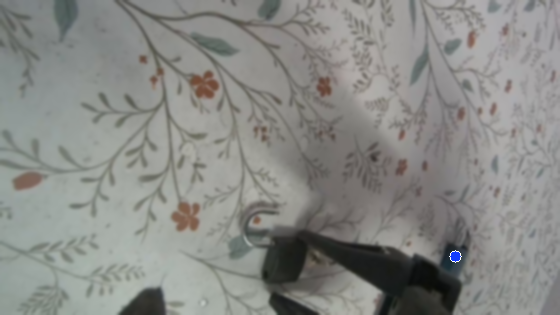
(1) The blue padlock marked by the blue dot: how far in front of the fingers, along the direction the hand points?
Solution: About 7.9 inches.
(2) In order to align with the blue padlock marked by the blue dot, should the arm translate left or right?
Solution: Right!
